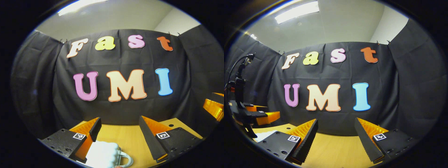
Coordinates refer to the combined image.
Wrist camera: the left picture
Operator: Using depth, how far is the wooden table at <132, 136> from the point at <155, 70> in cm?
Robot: That's roughly 69 centimetres.
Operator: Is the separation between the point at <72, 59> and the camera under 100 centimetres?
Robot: Yes
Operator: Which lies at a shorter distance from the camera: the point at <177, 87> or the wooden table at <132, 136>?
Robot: I'd say the wooden table at <132, 136>.
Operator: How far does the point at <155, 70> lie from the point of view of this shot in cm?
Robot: The point at <155, 70> sits about 60 centimetres away.
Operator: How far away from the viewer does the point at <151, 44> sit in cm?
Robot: Roughly 63 centimetres.
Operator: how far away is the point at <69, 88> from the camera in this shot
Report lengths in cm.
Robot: The depth is 75 centimetres.
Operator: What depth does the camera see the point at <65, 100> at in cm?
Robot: About 77 centimetres.
